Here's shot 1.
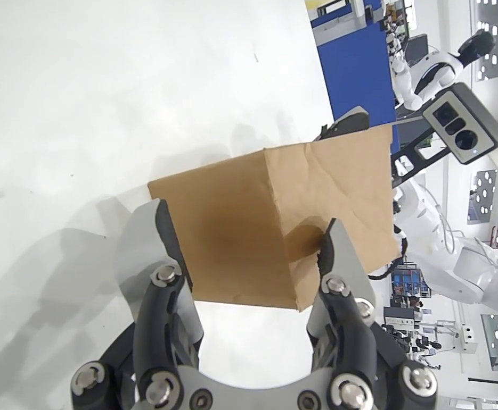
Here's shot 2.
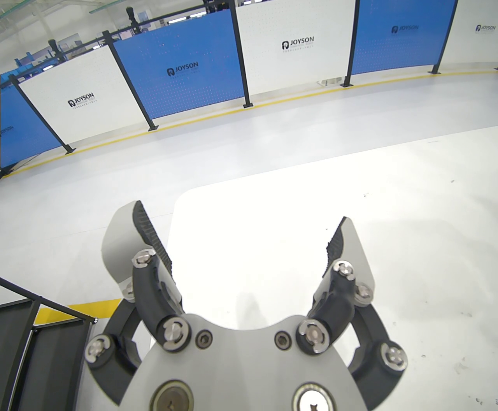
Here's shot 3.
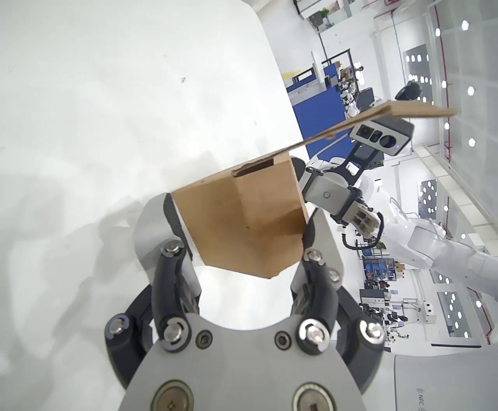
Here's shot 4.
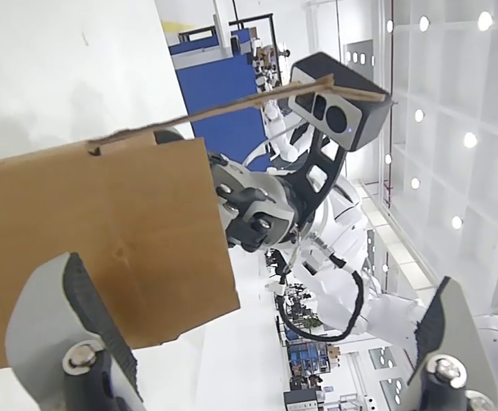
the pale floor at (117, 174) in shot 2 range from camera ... 2040 millimetres.
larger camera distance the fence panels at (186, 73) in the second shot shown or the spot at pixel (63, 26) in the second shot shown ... The spot at pixel (63, 26) in the second shot shown.
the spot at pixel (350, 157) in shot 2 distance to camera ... 425 millimetres.
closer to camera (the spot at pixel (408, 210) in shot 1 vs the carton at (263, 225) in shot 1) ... The carton at (263, 225) in shot 1.
